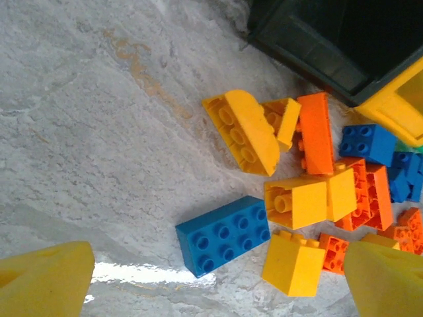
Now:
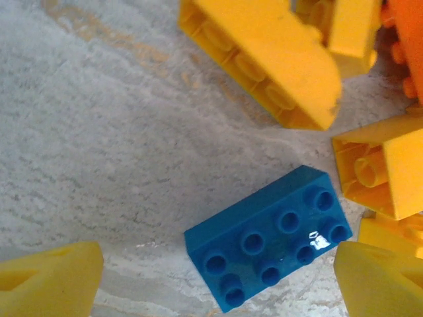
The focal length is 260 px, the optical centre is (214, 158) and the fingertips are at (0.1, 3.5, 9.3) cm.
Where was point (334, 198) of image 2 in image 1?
[265, 214]
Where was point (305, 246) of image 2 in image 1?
[249, 239]
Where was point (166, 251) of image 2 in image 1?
[161, 237]
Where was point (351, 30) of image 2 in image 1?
[286, 132]
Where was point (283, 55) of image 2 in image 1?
[258, 136]
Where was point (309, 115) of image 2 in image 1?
[264, 167]
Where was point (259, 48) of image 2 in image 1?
[249, 130]
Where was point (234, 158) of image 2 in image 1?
[213, 184]
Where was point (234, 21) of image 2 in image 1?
[241, 115]
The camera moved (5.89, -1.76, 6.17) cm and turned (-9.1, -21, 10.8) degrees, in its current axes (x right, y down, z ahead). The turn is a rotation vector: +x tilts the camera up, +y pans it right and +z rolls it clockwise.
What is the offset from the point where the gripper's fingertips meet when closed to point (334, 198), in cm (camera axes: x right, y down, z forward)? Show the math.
In image 1: (265, 214)
Lens distortion: small
Without the rotation = (265, 214) rotated by (9.1, 21, -10.8) degrees = (382, 155)
Disparity in x = 382 − 334 = 48 px
Pixels from centre = 382 − 214 = 168 px
Depth = (focal length × move right − pixels from centre × move ahead) ÷ disparity = (260 × 5.89 − 168 × 6.17) ÷ 48 = (1531.4 − 1036.56) ÷ 48 = 494.84 ÷ 48 = 10.3 cm
Right of the camera = (x − centre x) × depth ÷ focal length = (334 − 214) × 10.3 ÷ 260 = 4.8 cm
Down from the camera = (y − centre y) × depth ÷ focal length = (198 − 158) × 10.3 ÷ 260 = 1.6 cm
Offset = (right, down, depth) − fingertips = (4.8, 1.6, 10.3) − (0.1, 3.5, 9.3) = (4.7, -1.9, 1.0) cm
Between the fingers? no
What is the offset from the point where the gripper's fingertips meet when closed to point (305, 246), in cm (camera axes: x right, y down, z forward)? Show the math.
In image 1: (249, 239)
Lens distortion: small
Without the rotation = (249, 239) rotated by (9.1, 21, -10.8) degrees = (365, 185)
Disparity in y = 185 − 246 = -61 px
Pixels from centre = 185 − 158 = 27 px
Depth = (focal length × move down − pixels from centre × move ahead) ÷ disparity = (260 × (-1.76) − 27 × 6.17) ÷ (-61) = (-457.6 − 166.59) ÷ (-61) = -624.19 ÷ (-61) = 10.2 cm
Right of the camera = (x − centre x) × depth ÷ focal length = (305 − 214) × 10.2 ÷ 260 = 3.6 cm
Down from the camera = (y − centre y) × depth ÷ focal length = (246 − 158) × 10.2 ÷ 260 = 3.5 cm
Offset = (right, down, depth) − fingertips = (3.6, 3.5, 10.2) − (0.1, 3.5, 9.3) = (3.5, 0.0, 0.9) cm
Between the fingers? maybe
